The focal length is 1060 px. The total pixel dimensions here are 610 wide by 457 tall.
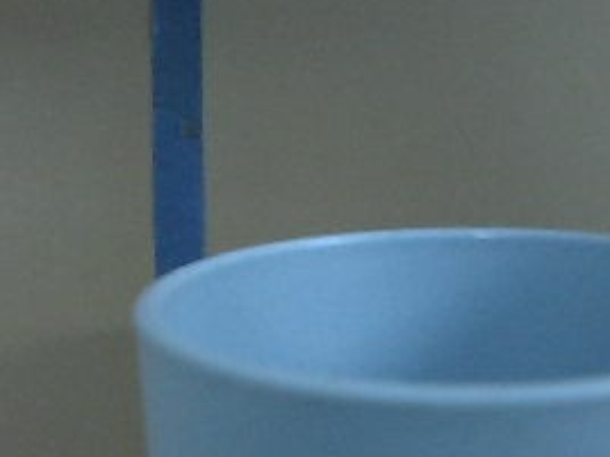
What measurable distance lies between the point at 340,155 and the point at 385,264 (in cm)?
3.4

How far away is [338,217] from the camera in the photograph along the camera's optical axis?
22.1 centimetres

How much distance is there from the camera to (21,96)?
21.5 centimetres

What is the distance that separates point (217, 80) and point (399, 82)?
1.49 inches

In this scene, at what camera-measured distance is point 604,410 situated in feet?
0.434

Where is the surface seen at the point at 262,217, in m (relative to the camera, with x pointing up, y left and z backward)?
(0.002, 0.009, -0.219)

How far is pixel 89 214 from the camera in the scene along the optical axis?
216mm

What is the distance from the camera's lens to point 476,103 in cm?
22.4

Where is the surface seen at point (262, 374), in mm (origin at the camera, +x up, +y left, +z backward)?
(-17, 5, -126)

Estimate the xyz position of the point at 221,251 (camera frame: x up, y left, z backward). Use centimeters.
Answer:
(-0.5, 1.7, -21.9)

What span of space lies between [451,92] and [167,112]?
0.060 metres

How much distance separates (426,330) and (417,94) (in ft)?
0.186

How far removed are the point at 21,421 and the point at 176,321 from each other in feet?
0.175

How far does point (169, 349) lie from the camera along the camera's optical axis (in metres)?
0.144

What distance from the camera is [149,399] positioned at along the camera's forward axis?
16.4 cm

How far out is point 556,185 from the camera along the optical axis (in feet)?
0.739

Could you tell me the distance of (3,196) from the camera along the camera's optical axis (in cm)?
21.4

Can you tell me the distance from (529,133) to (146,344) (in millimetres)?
100
